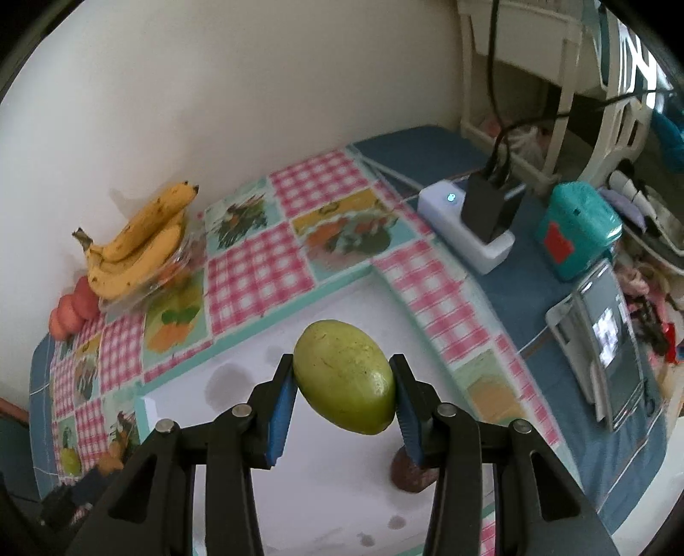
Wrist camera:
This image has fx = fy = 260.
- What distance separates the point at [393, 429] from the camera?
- approximately 0.178 m
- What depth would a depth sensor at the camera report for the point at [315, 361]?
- approximately 0.094 m
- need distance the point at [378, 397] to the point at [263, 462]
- approximately 0.046 m
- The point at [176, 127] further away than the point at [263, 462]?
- yes
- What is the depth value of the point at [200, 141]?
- approximately 0.288 m
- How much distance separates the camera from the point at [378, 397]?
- approximately 0.088 m
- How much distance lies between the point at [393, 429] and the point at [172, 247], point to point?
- approximately 0.300 m
